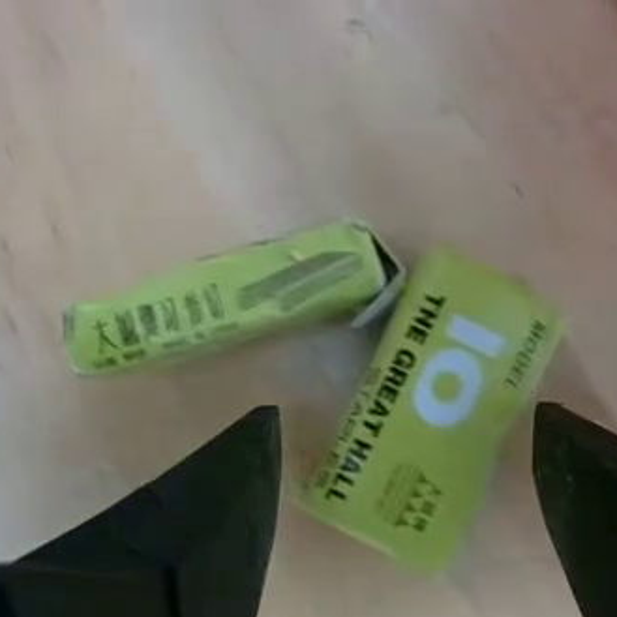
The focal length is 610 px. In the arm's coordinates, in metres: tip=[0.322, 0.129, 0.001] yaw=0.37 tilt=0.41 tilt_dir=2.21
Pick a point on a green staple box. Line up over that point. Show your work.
Green staple box: pixel (396, 486)
Going straight down, the gripper lands at: (424, 440)
Offset right in the picture ≈ -0.005 m
Offset up in the picture ≈ -0.008 m
Picture right, in the arm's axes = (cos(yaw), sin(yaw)) = (cos(0.37), sin(0.37)) = (0.932, 0.362)
Picture up, in the arm's axes = (-sin(yaw), cos(yaw)) = (-0.362, 0.932)
Move = offset right × picture right + offset up × picture up = -0.005 × (0.932, 0.362) + (-0.008) × (-0.362, 0.932) = (-0.002, -0.009) m
Goal = tip + move = (0.322, 0.129) + (-0.002, -0.009) = (0.320, 0.120) m
Distance to move = √((-0.002)² + (-0.009)²) = 0.009 m
Lined up before the move (within 0.02 m)? 0.009 < 0.02, so yes
